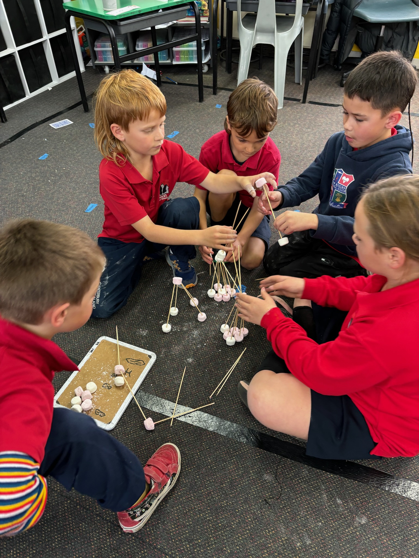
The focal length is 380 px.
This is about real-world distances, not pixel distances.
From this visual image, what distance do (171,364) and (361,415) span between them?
28.0 inches

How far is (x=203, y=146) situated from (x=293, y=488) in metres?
1.52

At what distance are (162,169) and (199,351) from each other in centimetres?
79

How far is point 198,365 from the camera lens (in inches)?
58.4

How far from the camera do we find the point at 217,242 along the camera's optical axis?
144cm

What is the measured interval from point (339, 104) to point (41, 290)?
3254mm

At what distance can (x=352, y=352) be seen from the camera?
0.96m

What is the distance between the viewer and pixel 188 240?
1526 millimetres

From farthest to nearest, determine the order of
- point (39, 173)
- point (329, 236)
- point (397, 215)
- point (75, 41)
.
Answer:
point (75, 41)
point (39, 173)
point (329, 236)
point (397, 215)

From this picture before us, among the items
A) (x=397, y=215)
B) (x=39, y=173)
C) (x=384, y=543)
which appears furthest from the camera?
(x=39, y=173)

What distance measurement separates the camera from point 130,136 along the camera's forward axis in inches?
56.4

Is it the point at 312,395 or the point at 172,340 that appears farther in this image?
the point at 172,340

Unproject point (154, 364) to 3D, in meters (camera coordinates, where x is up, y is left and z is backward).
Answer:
(-0.34, 0.22, -1.49)

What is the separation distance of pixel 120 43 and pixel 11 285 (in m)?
3.49

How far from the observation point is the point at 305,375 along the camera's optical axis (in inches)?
42.8

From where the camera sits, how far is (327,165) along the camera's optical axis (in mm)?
1700

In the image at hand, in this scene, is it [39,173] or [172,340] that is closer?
[172,340]

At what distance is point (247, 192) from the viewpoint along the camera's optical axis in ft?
6.22

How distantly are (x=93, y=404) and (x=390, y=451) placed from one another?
3.19 ft

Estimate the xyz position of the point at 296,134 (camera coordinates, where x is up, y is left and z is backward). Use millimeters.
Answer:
(1105, -669, -2887)

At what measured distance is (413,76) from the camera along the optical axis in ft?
4.64

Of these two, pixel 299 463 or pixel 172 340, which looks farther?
pixel 172 340

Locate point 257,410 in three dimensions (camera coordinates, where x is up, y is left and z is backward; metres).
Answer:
(-0.42, -0.16, -1.22)
